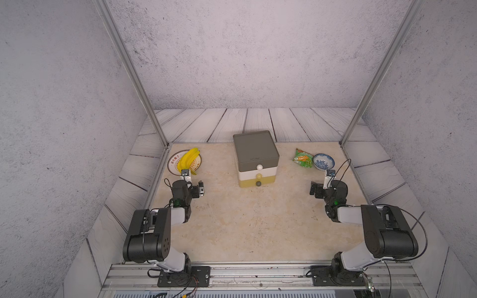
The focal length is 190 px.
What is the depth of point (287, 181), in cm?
105.0
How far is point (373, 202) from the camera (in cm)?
99.9
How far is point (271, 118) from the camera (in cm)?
113.7
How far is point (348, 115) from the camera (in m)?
1.12
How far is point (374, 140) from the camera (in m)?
0.98
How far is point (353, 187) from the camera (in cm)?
103.1
